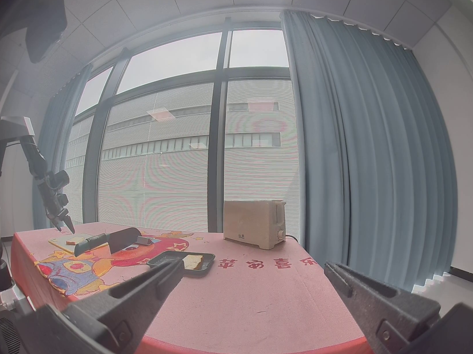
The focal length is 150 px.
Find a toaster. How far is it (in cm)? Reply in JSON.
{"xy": [254, 222], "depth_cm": 49.9}
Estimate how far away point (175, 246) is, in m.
0.474
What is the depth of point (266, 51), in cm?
111.2
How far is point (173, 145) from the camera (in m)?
1.079
